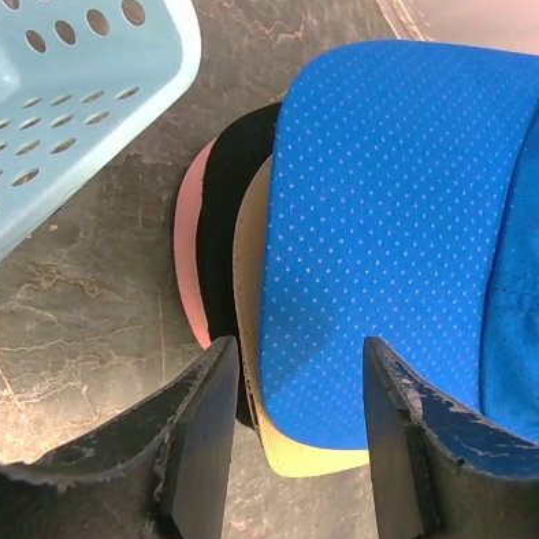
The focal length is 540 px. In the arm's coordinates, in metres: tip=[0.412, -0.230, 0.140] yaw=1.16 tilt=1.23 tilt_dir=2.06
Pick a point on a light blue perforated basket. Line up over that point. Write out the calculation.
Light blue perforated basket: at (17, 69)
Spot straight below the gripper: (20, 323)
Offset right in the image ~ -0.006 m
Offset up in the image ~ 0.097 m
Image right, in the arm's axes = (cos(yaw), sin(yaw)) = (cos(1.16), sin(1.16)) = (0.399, 0.917)
Image up, in the arm's axes = (-sin(yaw), cos(yaw)) = (-0.917, 0.399)
Move = offset right * image right + offset up * image up = -0.006 * (0.399, 0.917) + 0.097 * (-0.917, 0.399) = (-0.091, 0.033) m
Goal = tip + move = (0.412, -0.230) + (-0.091, 0.033) = (0.321, -0.197) m
Distance to move = sqrt((-0.091)**2 + 0.033**2) = 0.097 m
Lined up before moving (within 0.02 m)? 0.097 >= 0.02, so no
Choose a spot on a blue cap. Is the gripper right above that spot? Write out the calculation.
Blue cap: at (515, 216)
Spot straight below the gripper: (20, 323)
Offset right in the image ~ 0.053 m
Offset up in the image ~ 0.038 m
Image right, in the arm's axes = (cos(yaw), sin(yaw)) = (cos(1.16), sin(1.16)) = (0.399, 0.917)
Image up, in the arm's axes = (-sin(yaw), cos(yaw)) = (-0.917, 0.399)
Move = offset right * image right + offset up * image up = 0.053 * (0.399, 0.917) + 0.038 * (-0.917, 0.399) = (-0.014, 0.064) m
Goal = tip + move = (0.412, -0.230) + (-0.014, 0.064) = (0.398, -0.166) m
Distance to move = sqrt((-0.014)**2 + 0.064**2) = 0.066 m
Lined up (within 0.02 m)? 0.066 >= 0.02, so no
